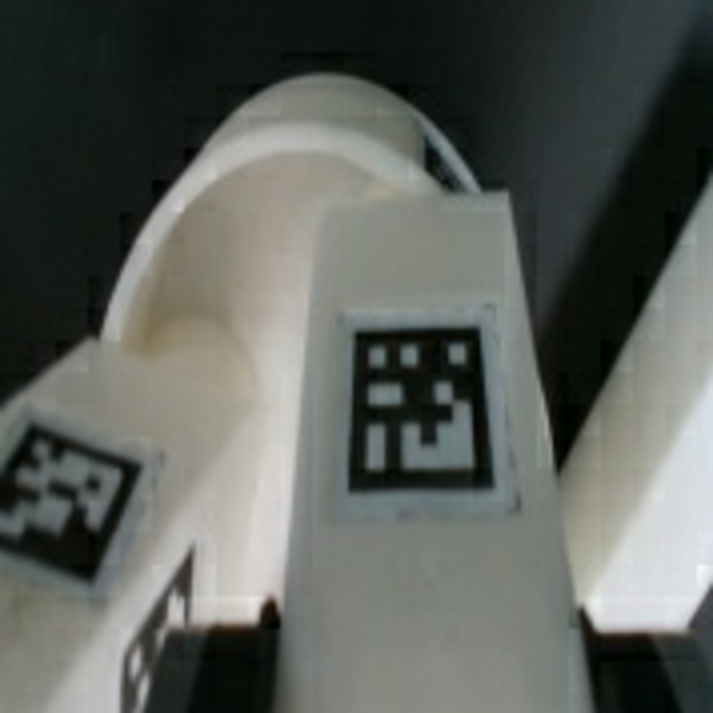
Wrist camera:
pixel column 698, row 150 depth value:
0.143 metres
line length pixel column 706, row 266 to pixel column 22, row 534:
0.135 metres
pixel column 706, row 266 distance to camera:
0.136 metres
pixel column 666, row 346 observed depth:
0.139 metres
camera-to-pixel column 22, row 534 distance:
0.098 metres
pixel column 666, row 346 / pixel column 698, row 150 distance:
0.028 metres
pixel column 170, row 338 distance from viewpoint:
0.145 metres
